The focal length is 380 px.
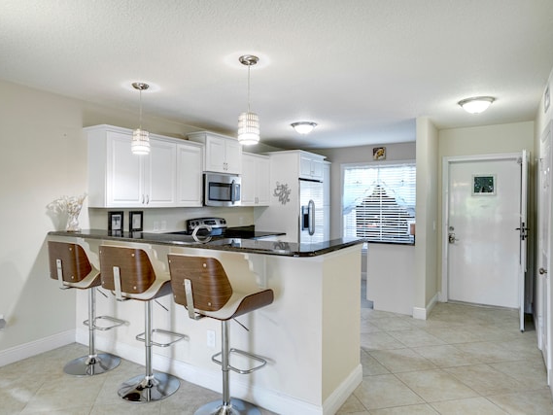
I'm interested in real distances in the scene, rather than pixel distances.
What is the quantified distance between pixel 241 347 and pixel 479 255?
3.90 m

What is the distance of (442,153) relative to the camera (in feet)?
17.2

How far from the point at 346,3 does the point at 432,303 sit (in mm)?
4163

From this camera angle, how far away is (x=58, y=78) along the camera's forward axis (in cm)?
306

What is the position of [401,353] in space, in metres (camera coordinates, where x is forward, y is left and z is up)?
(3.48, -1.14, -1.33)

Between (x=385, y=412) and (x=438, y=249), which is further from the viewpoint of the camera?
(x=438, y=249)

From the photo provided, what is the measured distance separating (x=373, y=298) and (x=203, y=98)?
3.24 meters

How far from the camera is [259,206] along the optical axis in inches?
243

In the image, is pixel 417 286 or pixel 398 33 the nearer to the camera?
pixel 398 33

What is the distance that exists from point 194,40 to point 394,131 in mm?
3746

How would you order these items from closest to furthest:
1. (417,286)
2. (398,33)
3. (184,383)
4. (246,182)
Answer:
1. (398,33)
2. (184,383)
3. (417,286)
4. (246,182)

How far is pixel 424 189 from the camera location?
177 inches

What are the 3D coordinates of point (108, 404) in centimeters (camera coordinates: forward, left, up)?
(254, 114, -133)

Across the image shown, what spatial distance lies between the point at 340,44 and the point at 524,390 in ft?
9.16

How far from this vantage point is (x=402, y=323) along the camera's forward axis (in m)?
4.35

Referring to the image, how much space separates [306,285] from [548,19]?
6.69 ft

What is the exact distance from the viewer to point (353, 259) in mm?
2765

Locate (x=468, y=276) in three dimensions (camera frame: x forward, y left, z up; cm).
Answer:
(518, -261, -94)

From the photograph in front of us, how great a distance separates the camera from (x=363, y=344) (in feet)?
12.1

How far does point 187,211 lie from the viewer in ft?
16.1

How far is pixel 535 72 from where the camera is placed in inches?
118

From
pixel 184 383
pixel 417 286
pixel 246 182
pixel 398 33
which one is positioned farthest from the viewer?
pixel 246 182

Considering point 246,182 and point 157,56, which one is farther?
point 246,182
